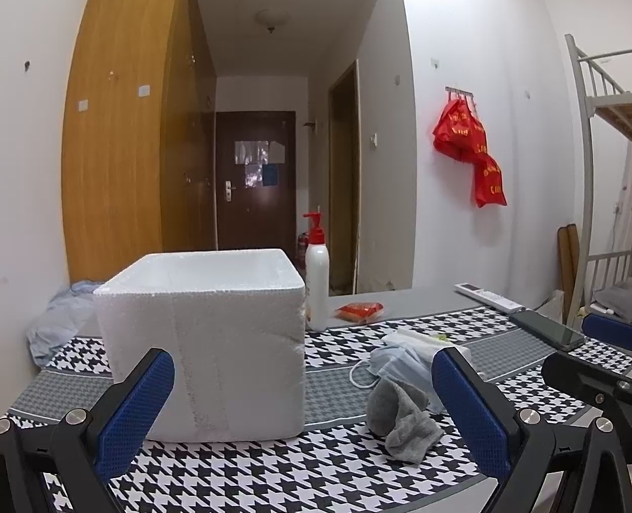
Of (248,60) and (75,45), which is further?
(248,60)

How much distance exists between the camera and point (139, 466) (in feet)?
0.679

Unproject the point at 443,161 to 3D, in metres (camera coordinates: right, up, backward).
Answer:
(0.687, 0.505, -1.520)

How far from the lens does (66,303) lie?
1.113m

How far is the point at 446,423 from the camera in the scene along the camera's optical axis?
28.4cm

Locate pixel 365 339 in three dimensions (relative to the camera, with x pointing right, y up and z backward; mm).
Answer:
(81, -136, -496)

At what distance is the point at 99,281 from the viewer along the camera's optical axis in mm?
1355

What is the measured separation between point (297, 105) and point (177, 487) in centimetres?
423.9

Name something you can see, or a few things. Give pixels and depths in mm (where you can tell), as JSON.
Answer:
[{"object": "blue face mask", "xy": [401, 365], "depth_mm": 331}, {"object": "grey sock", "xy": [401, 418], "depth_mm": 247}, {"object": "white foam box", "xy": [209, 342], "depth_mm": 233}, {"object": "houndstooth tablecloth", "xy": [280, 478], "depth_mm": 221}, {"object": "bunk bed", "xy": [586, 159]}]

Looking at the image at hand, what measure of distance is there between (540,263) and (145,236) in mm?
2539

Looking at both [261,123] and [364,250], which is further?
[261,123]

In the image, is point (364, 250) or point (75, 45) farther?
point (364, 250)

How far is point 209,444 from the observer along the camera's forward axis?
10.09 inches

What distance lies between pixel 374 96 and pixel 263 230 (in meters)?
2.517

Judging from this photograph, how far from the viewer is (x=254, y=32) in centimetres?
239.0

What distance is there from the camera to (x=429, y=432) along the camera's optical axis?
0.247 m

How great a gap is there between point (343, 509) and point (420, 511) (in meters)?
0.063

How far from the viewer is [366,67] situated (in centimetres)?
196.5
